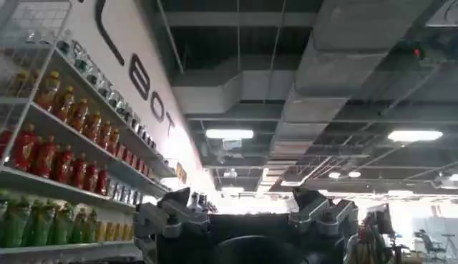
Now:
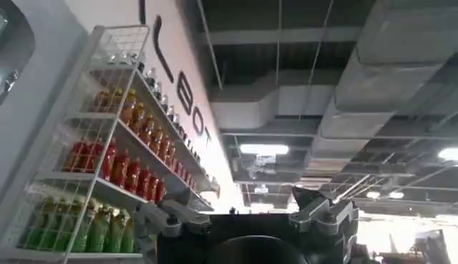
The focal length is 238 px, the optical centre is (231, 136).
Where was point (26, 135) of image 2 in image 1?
out of view
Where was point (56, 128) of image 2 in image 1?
out of view
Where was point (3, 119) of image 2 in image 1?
out of view
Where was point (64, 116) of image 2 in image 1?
out of view
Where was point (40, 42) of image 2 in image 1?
out of view
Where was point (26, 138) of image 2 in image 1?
out of view
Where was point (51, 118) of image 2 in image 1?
out of view
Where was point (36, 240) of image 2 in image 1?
out of view
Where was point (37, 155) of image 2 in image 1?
out of view
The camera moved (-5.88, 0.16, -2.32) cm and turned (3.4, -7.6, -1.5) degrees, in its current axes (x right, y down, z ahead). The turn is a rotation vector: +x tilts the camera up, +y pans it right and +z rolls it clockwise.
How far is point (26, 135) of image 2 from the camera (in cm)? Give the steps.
Same point in image 1: out of view, so can't triangulate
Estimated depth: about 94.5 cm
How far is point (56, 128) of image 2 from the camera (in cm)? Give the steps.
Same point in image 1: out of view, so can't triangulate
Estimated depth: about 101.0 cm
